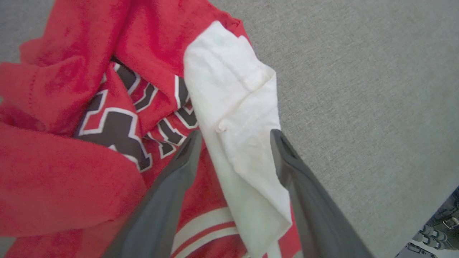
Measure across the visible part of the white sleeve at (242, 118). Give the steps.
Actual size: about 15.1 cm
Edges: (213, 23), (280, 236)
Apparent size = sqrt((280 - 213)^2 + (236 - 23)^2) = 223 px
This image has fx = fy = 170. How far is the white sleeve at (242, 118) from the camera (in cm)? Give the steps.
Depth = focal length * actual size / apparent size = 170 * 15.1 / 223 = 11.5 cm
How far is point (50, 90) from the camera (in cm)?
8.4
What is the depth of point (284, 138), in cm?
9.3
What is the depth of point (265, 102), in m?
0.116
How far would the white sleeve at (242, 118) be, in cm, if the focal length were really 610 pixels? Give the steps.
Depth = focal length * actual size / apparent size = 610 * 15.1 / 223 = 41.3 cm
